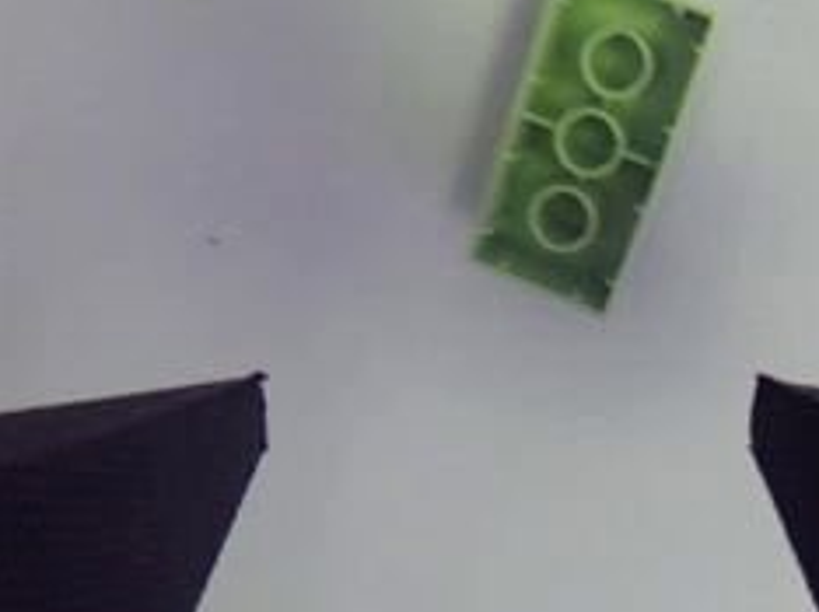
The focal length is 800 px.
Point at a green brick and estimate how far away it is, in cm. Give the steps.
Position in the image: (614, 54)
Edges: (513, 114), (663, 164)
Size in the image = √((663 - 513)² + (164 - 114)²) = 158 px
True size ≈ 3.1 cm
Distance = focal length × true size / size in the image = 800 × 3.1 / 158 = 15.7 cm
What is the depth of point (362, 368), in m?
0.201
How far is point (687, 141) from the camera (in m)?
0.166
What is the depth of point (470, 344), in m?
0.190
